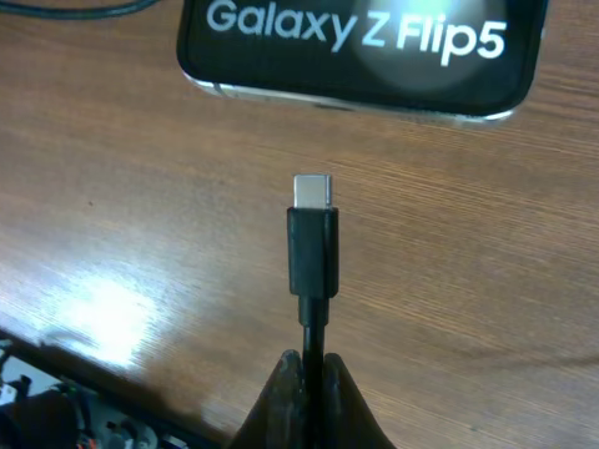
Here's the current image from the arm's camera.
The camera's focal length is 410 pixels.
closest to lens, the spot at column 8, row 414 or the spot at column 33, row 99: The spot at column 8, row 414
closest to lens, the spot at column 509, row 424 or the spot at column 39, row 271: The spot at column 509, row 424
closest to lens, the spot at column 474, row 403 or the spot at column 251, row 363: The spot at column 474, row 403
camera range to the spot at column 358, row 398: 2.7 in
